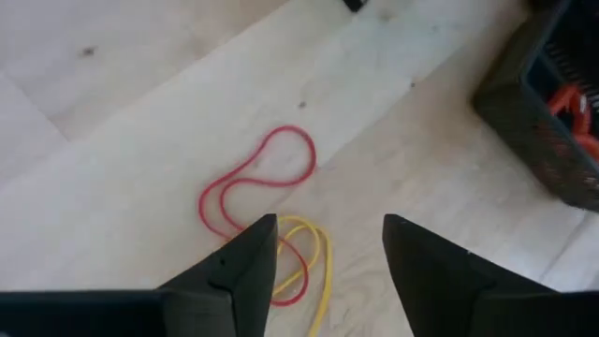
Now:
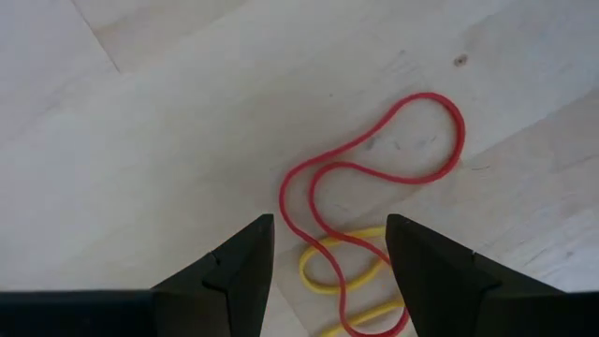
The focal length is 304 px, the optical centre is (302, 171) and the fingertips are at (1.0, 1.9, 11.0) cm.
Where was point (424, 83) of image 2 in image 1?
[281, 121]
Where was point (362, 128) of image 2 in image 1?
[248, 154]
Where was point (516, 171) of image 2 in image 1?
[354, 167]
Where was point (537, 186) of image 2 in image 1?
[370, 174]
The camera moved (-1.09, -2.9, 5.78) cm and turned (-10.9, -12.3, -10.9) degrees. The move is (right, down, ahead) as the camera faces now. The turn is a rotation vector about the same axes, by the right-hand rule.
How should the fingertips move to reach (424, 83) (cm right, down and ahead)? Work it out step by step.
In image 1: (281, 121)
Lens distortion: small
Corrected for the turn = (281, 121) rotated by (10.9, 12.3, 10.9) degrees = (363, 61)
Disparity in x = 363 - 424 = -61 px
Pixels from centre = 363 - 302 = 61 px
Depth = (focal length * move right - pixels from centre * move ahead) / disparity = (304 * (-1.09) - 61 * 5.78) / (-61) = (-331.36 - 352.58) / (-61) = -683.94 / (-61) = 11.2 cm
Right of the camera = (x - centre x) * depth / focal length = (424 - 302) * 11.2 / 304 = 4.5 cm
Down from the camera = (y - centre y) * depth / focal length = (83 - 171) * 11.2 / 304 = -3.2 cm
Offset = (right, down, depth) - fingertips = (4.5, -3.2, 11.2) - (1.0, 1.9, 11.0) = (3.5, -5.1, 0.2) cm
Between the fingers? no
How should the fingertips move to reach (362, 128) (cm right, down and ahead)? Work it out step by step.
In image 1: (248, 154)
Lens distortion: small
Corrected for the turn = (248, 154) rotated by (10.9, 12.3, 10.9) degrees = (323, 91)
Disparity in x = 323 - 362 = -39 px
Pixels from centre = 323 - 302 = 21 px
Depth = (focal length * move right - pixels from centre * move ahead) / disparity = (304 * (-1.09) - 21 * 5.78) / (-39) = (-331.36 - 121.38) / (-39) = -452.74 / (-39) = 11.6 cm
Right of the camera = (x - centre x) * depth / focal length = (362 - 302) * 11.6 / 304 = 2.3 cm
Down from the camera = (y - centre y) * depth / focal length = (128 - 171) * 11.6 / 304 = -1.6 cm
Offset = (right, down, depth) - fingertips = (2.3, -1.6, 11.6) - (1.0, 1.9, 11.0) = (1.3, -3.5, 0.6) cm
Between the fingers? no
